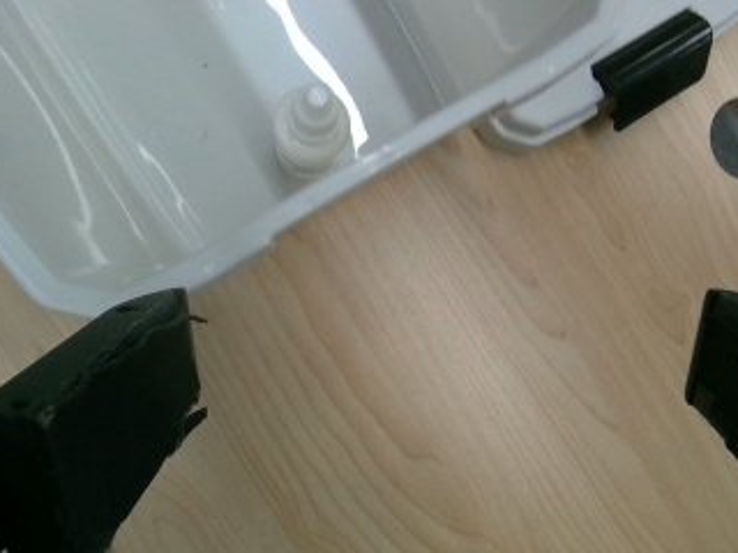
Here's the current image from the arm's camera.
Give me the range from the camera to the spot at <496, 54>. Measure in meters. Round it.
approximately 0.23 m

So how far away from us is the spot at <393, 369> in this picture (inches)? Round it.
approximately 10 in

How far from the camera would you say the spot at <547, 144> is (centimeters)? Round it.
approximately 27 cm

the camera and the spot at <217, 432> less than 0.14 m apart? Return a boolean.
false

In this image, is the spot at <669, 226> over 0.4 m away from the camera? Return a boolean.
false

